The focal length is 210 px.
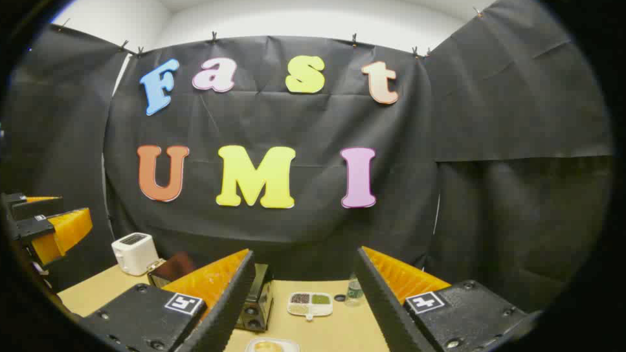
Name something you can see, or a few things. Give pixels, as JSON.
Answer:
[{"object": "table", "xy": [340, 351]}]

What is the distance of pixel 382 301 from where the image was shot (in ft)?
0.281

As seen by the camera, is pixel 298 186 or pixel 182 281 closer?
pixel 182 281

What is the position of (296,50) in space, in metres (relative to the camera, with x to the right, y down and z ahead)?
(-0.082, -0.769, 0.921)

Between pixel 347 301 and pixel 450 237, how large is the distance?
0.569m

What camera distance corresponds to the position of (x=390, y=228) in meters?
0.917

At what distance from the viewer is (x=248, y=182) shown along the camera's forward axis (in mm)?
863

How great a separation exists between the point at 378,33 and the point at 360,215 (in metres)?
1.283

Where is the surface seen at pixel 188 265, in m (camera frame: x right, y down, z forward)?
(-0.413, 0.352, 0.539)

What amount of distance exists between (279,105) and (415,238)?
39.40 inches

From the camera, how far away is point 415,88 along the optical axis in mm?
959

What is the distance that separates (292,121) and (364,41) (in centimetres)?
76.8

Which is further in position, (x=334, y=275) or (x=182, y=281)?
(x=334, y=275)

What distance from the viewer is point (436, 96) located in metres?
0.901

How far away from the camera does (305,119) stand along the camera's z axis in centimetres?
91.9

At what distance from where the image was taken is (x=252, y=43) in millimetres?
879

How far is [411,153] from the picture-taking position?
936mm

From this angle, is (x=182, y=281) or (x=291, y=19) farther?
(x=291, y=19)
